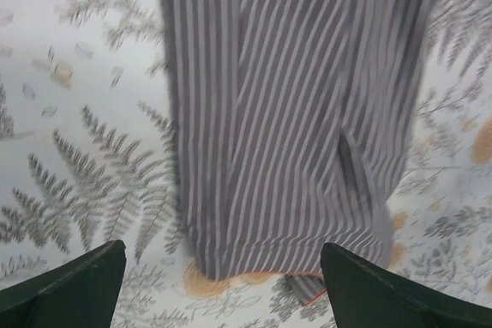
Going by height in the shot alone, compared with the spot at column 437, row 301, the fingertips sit higher.
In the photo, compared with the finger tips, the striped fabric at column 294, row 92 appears higher.
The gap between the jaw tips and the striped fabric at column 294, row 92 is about 10.8 cm.
